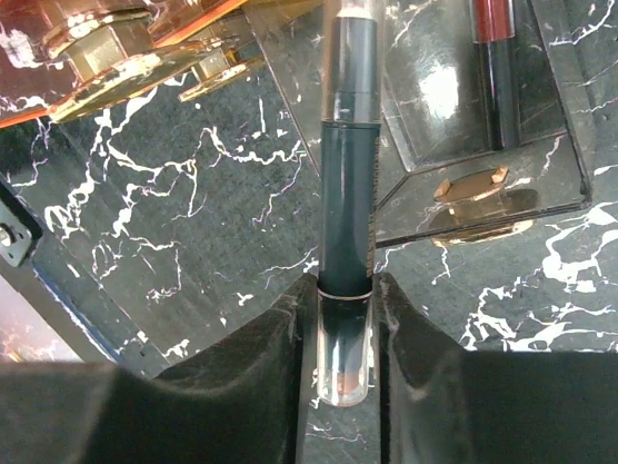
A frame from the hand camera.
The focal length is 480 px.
The spot at <532, 307> sits 21.4 cm from the camera.
The range from the camera to the spot at <161, 99> is 27.5 cm.
From the viewpoint of this photo, the spot at <510, 66> is 15.9 cm away.
